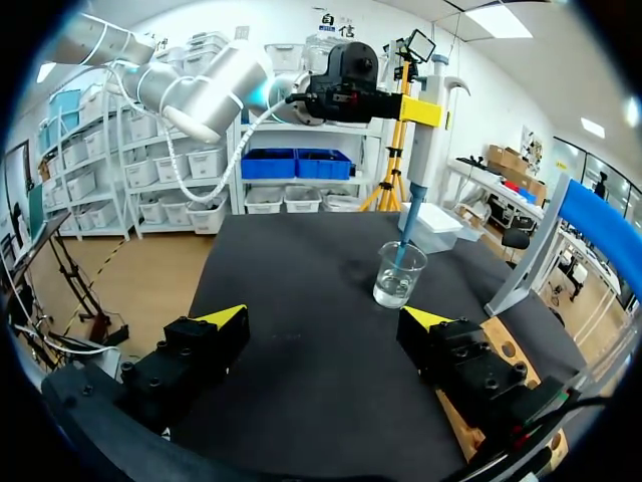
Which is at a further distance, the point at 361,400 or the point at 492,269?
the point at 492,269

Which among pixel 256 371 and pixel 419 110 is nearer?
pixel 419 110

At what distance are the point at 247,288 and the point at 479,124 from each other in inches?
134.83

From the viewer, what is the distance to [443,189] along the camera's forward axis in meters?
2.34

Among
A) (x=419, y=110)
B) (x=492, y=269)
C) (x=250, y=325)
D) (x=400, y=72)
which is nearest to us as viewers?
(x=419, y=110)

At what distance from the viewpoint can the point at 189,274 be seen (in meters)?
1.30

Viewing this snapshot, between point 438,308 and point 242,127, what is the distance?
62.63 inches

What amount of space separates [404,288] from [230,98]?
14.53 inches

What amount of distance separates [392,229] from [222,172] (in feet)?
5.24

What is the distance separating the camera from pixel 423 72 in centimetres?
169.3

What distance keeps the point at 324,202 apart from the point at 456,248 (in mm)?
1511

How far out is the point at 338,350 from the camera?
0.23m

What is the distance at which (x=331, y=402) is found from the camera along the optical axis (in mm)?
171

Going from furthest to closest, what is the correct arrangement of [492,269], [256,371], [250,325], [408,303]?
[492,269] > [408,303] > [250,325] > [256,371]

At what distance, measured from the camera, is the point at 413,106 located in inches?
6.20

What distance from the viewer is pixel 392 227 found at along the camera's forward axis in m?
0.52

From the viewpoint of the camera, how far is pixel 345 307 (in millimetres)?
291

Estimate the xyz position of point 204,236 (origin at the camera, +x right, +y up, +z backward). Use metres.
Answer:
(-1.117, -0.014, -1.727)

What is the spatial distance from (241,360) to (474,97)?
3.45m

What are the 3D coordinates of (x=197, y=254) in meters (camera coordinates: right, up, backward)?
(-1.046, -0.160, -1.497)

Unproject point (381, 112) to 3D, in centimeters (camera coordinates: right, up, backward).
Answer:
(6.0, 12.9, -19.2)

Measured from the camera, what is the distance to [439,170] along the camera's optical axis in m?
2.42

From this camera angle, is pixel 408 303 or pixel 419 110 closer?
pixel 419 110
